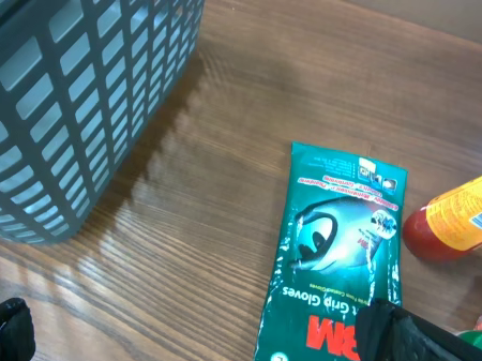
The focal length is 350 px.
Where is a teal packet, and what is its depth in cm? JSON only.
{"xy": [335, 267], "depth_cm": 35.5}
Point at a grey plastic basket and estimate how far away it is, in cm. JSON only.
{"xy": [2, 121], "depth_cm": 16.7}
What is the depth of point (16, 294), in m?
0.34
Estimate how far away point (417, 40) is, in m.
0.55
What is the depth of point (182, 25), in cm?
34.6
